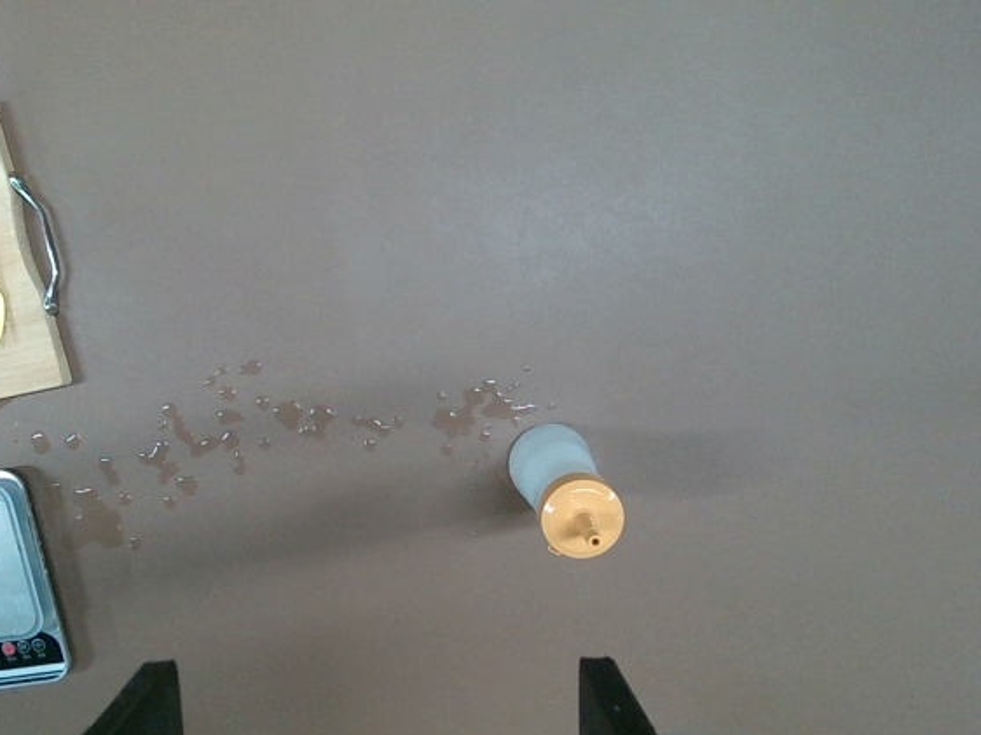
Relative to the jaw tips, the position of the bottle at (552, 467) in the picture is higher.
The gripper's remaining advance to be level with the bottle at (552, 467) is 32.2 cm.
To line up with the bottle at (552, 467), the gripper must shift right.
